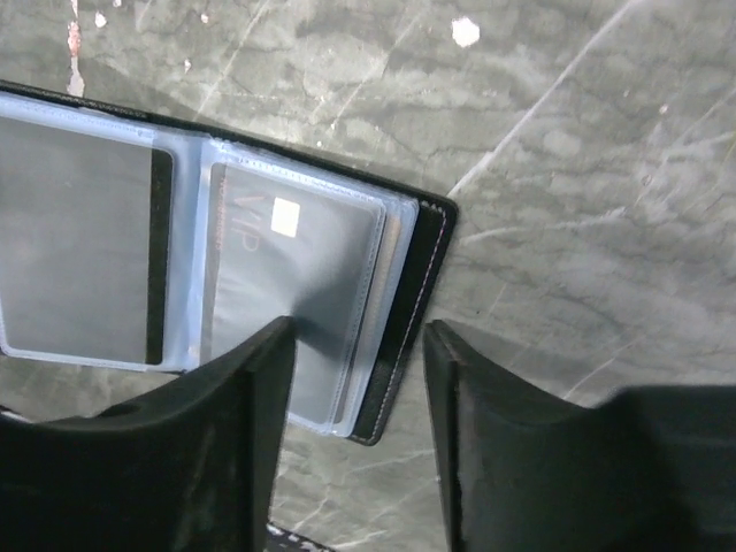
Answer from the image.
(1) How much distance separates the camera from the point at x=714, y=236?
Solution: 0.126 m from the camera.
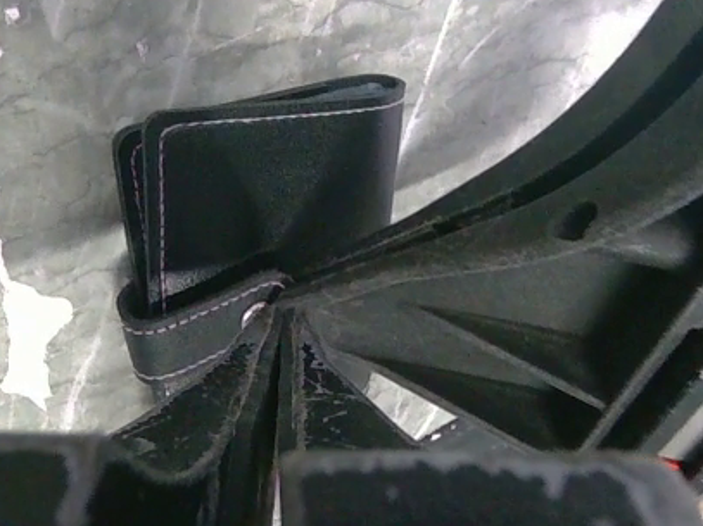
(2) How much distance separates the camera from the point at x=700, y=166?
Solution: 0.108 m from the camera.
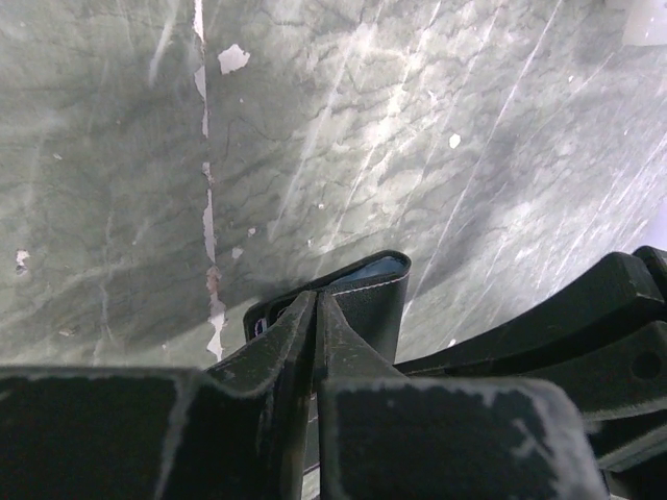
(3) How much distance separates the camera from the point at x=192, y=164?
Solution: 0.115 m from the camera.
